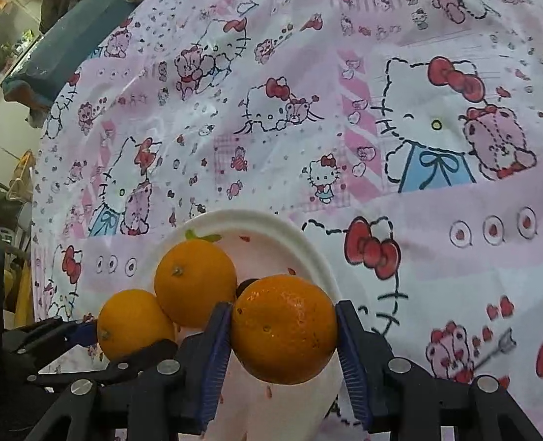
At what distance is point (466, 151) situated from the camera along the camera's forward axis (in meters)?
0.17

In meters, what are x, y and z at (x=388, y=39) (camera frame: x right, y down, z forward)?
(0.112, -0.180, 0.244)

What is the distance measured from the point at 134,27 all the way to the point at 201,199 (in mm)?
406

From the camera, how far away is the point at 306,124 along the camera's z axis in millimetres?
251

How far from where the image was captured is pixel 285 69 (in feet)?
0.86

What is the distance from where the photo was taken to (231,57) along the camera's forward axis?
1.115 ft

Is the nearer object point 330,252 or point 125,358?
point 125,358

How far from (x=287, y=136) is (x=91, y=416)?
24.2cm

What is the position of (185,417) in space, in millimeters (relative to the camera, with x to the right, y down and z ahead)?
(-22, 48, 61)

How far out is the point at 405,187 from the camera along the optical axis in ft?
0.61

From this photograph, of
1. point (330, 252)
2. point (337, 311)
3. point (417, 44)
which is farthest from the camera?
point (417, 44)

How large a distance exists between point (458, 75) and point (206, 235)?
0.24 meters

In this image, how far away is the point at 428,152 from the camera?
186 mm

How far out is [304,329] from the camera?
0.329 ft

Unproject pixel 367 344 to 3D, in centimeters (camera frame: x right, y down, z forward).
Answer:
(2.9, 3.8, 8.5)

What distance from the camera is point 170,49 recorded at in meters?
0.36

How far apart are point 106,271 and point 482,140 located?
35.2cm

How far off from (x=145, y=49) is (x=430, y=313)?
21.05 inches

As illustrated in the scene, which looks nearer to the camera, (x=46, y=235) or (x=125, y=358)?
(x=125, y=358)

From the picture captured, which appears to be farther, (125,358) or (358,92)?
(358,92)

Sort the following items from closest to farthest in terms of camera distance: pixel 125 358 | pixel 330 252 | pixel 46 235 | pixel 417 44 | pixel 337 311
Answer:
pixel 337 311 → pixel 125 358 → pixel 330 252 → pixel 417 44 → pixel 46 235

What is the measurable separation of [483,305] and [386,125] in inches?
5.82

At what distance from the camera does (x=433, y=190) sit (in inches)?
6.86
